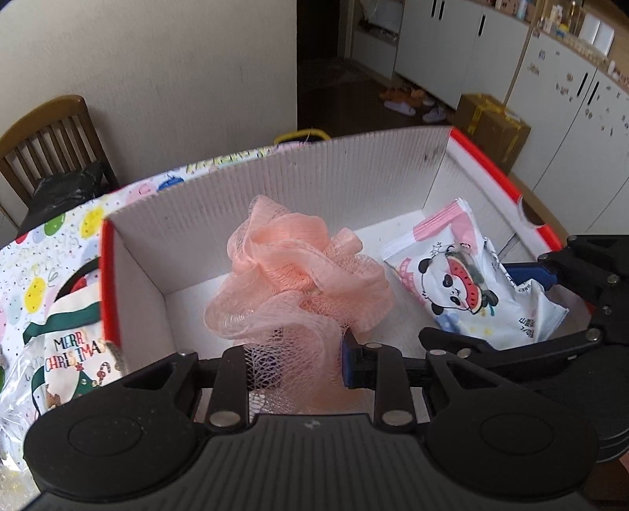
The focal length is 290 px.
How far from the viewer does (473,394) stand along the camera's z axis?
0.207ft

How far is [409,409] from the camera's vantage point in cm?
6.3

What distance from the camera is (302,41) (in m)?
2.14

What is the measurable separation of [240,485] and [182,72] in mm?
1054

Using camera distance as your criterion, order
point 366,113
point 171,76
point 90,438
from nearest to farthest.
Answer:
point 90,438
point 171,76
point 366,113

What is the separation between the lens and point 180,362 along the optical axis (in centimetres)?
8.8

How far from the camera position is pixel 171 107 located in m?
0.83

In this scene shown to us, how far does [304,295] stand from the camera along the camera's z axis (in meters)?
0.13

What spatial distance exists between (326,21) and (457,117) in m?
1.72

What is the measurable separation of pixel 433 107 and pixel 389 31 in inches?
31.03

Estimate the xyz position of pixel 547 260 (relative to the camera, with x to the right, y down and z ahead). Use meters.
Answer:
(0.144, -0.001, 0.136)

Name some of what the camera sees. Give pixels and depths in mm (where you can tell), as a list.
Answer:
- pink mesh bath pouf [298,275]
- pack [464,283]: 155 mm

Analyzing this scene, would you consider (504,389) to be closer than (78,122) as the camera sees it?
Yes

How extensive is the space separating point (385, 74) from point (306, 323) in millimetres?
2611

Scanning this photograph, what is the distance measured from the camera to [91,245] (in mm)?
269

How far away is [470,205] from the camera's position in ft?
0.74

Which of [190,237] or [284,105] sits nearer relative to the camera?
[190,237]

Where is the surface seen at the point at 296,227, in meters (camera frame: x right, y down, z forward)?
(-0.007, -0.016, 0.138)
